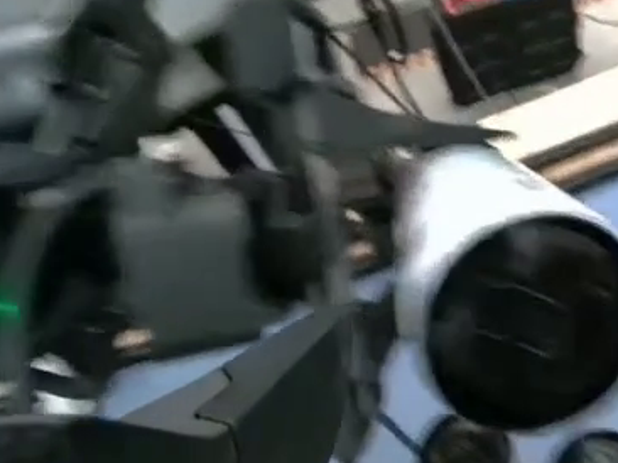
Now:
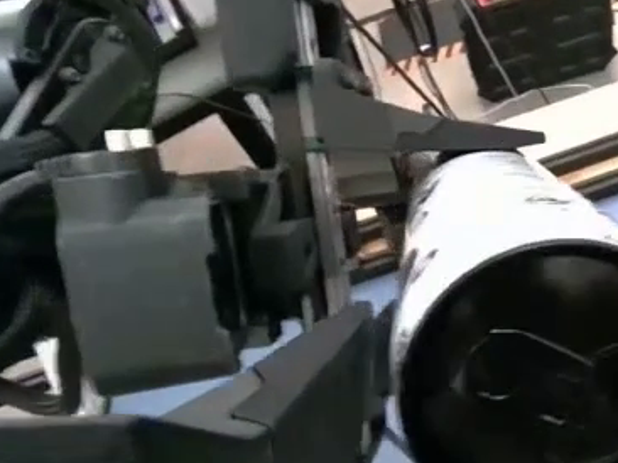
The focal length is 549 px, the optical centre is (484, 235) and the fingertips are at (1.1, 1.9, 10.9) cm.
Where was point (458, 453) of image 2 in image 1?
[466, 383]
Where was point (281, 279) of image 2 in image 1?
[292, 265]
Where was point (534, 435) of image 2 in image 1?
[523, 364]
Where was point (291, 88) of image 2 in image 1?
[288, 98]
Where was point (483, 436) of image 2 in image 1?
[484, 368]
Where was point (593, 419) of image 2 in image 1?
[567, 348]
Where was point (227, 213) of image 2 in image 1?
[247, 208]
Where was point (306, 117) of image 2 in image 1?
[307, 124]
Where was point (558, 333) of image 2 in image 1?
[540, 286]
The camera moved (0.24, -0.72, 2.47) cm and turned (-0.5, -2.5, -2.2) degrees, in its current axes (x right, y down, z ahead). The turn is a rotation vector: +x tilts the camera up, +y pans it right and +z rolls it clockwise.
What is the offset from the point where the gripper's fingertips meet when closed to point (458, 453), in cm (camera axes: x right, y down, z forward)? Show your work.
Same point in image 1: (466, 383)
Lens distortion: small
With the camera's turn undone = (466, 383) rotated by (0.5, 2.5, 2.2) degrees = (484, 377)
Disparity in y = 377 - 453 = -76 px
Pixels from centre = 377 - 235 = 142 px
Depth = (focal length · move down - pixels from centre · move ahead) / disparity = (549 · (-0.72) - 142 · 2.47) / (-76) = (-395.28 - 350.74) / (-76) = -746.02 / (-76) = 9.8 cm
Right of the camera = (x - centre x) · depth / focal length = (458 - 484) · 9.8 / 549 = -0.5 cm
Down from the camera = (y - centre y) · depth / focal length = (453 - 235) · 9.8 / 549 = 3.9 cm
From the fingertips = (right, down, depth) - fingertips = (-0.5, 3.9, 9.8) - (1.1, 1.9, 10.9) = (-1.6, 2.0, -1.1) cm
Between the fingers? maybe
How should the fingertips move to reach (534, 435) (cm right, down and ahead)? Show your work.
Same point in image 1: (523, 364)
Lens distortion: small
With the camera's turn undone = (523, 364) rotated by (0.5, 2.5, 2.2) degrees = (542, 361)
Disparity in y = 361 - 435 = -74 px
Pixels from centre = 361 - 235 = 126 px
Depth = (focal length · move down - pixels from centre · move ahead) / disparity = (549 · (-0.72) - 126 · 2.47) / (-74) = (-395.28 - 311.22) / (-74) = -706.5 / (-74) = 9.5 cm
Right of the camera = (x - centre x) · depth / focal length = (534 - 484) · 9.5 / 549 = 0.9 cm
Down from the camera = (y - centre y) · depth / focal length = (435 - 235) · 9.5 / 549 = 3.5 cm
From the fingertips = (right, down, depth) - fingertips = (0.9, 3.5, 9.5) - (1.1, 1.9, 10.9) = (-0.2, 1.6, -1.4) cm
Between the fingers? maybe
